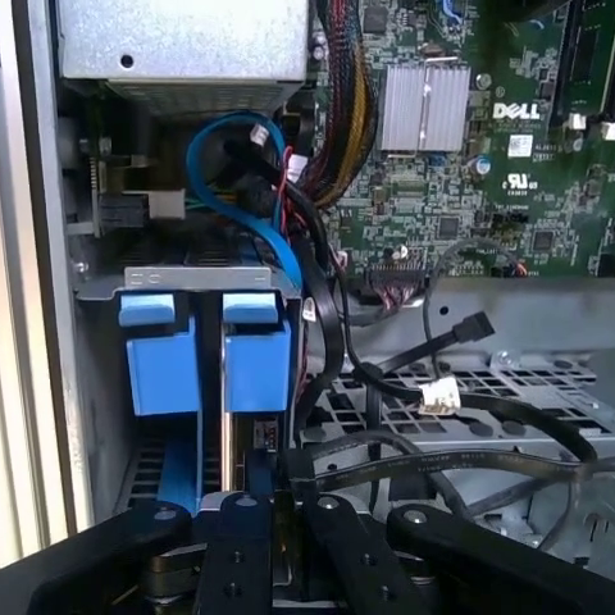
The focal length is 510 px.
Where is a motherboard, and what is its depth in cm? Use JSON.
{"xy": [537, 173], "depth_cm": 28.1}
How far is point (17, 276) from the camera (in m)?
0.308
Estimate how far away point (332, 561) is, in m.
0.089
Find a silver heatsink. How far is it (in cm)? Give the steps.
Pixel: (427, 96)
Edges: (422, 150), (428, 64)
Apparent size = sqrt((428 - 422)^2 + (150 - 64)^2) = 86 px
Physical size ≈ 4.2 cm
Distance = focal length * physical size / apparent size = 510 * 4.2 / 86 = 24.9 cm
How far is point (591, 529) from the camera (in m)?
0.208
